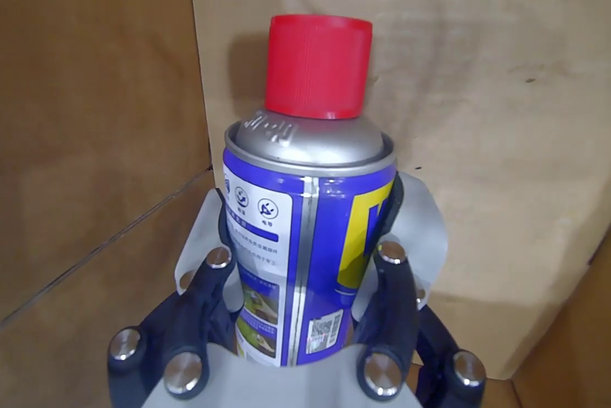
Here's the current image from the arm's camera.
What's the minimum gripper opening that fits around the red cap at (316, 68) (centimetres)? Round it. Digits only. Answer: 3
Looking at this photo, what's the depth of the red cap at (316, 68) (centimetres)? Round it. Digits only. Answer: 8
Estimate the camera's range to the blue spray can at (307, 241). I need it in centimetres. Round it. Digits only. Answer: 9
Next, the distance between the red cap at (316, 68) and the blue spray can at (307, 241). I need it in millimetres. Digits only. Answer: 53
